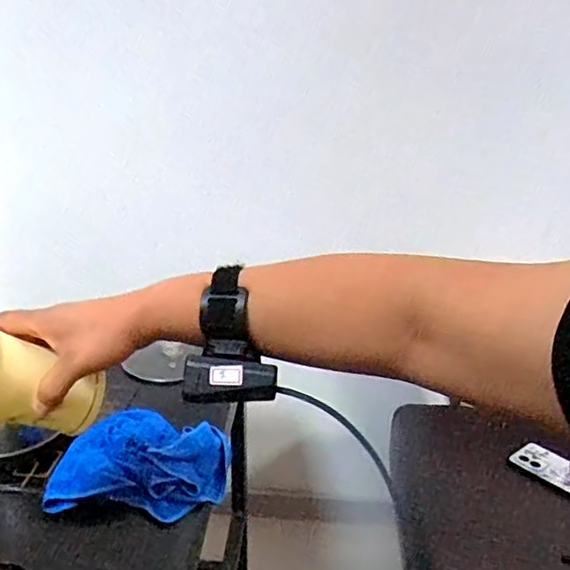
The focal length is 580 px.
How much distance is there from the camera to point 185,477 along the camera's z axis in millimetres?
643

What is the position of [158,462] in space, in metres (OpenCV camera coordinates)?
(-0.145, 0.203, 0.648)

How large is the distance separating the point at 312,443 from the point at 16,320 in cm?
87.6

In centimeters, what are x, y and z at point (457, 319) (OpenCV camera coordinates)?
(10.7, 2.2, 36.1)

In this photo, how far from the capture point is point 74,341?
43.5 cm

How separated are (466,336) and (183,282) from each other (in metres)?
0.215

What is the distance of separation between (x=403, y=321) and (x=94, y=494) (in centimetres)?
41.9

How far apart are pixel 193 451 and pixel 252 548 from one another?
67.5cm

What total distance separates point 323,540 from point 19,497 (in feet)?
2.613

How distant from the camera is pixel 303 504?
1.299m

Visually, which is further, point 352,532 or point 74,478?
point 352,532

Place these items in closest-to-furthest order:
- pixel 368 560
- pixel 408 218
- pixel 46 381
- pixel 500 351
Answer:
pixel 500 351 < pixel 46 381 < pixel 408 218 < pixel 368 560

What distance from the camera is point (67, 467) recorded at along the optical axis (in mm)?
639

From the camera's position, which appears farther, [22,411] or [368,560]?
[368,560]

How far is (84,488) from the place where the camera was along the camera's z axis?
61.9cm

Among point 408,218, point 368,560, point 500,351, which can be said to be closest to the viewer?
point 500,351

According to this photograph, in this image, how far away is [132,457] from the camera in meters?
0.648

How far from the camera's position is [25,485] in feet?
2.172

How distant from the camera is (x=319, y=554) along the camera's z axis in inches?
49.09

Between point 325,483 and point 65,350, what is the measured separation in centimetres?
97.1

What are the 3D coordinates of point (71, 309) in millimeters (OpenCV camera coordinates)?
(-170, 19, 454)

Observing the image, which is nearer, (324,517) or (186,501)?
(186,501)

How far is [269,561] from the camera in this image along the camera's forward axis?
1.223m
